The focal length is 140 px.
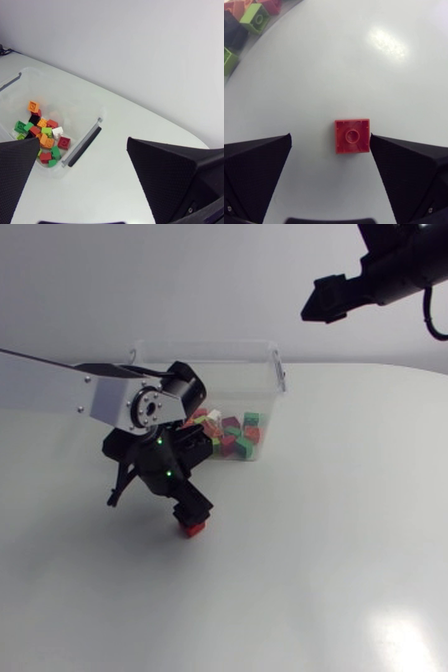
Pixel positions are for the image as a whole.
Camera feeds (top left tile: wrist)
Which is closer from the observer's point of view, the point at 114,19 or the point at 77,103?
the point at 77,103

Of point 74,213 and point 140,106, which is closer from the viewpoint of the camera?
point 74,213

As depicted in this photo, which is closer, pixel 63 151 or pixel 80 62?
pixel 63 151

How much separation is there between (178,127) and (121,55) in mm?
373

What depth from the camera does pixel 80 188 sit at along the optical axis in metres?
0.337

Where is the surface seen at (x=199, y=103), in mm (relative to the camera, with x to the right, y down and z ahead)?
(343, -27, 473)

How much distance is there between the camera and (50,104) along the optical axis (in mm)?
393

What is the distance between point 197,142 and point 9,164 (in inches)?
25.18

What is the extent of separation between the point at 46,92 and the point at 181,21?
0.465m

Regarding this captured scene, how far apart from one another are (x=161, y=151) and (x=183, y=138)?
1.751 feet

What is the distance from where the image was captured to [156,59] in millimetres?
452

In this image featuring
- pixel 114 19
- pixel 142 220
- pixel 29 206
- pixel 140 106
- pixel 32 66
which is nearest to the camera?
pixel 29 206

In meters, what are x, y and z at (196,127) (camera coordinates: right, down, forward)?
(0.376, 0.070, 0.543)

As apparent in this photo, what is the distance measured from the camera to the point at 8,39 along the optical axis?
69.4 centimetres

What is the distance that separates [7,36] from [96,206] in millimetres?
1095

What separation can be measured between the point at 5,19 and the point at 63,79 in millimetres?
644

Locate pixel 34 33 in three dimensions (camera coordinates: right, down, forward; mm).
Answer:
(-395, -419, 585)

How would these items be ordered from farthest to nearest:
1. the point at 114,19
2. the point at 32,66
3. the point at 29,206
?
1. the point at 32,66
2. the point at 114,19
3. the point at 29,206

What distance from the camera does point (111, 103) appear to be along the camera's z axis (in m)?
0.572

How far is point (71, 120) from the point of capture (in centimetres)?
37.9

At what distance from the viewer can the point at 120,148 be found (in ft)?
1.464

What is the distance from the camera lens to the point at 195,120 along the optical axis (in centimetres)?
52.7

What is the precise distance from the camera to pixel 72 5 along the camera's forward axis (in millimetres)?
420
